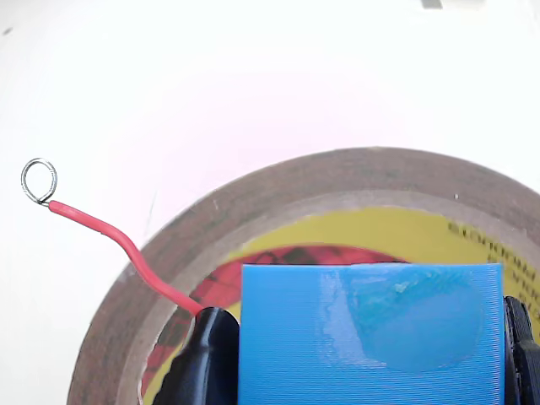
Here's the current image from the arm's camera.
Depth-wise, which is further back, the surface at (22, 224) or the surface at (50, 377)? The surface at (22, 224).
How far is the surface at (57, 300) from where the picture was taken? 0.228 meters.
Not the pixel distance, the real one: how far is the surface at (50, 377) from the surface at (38, 283)? 0.044 meters.
Quick one: depth of the surface at (38, 283)? 0.233 meters.
Give me the depth of the surface at (32, 255). 0.240 meters.
What depth would a depth sensor at the camera report for the surface at (45, 362)? 0.215 meters.
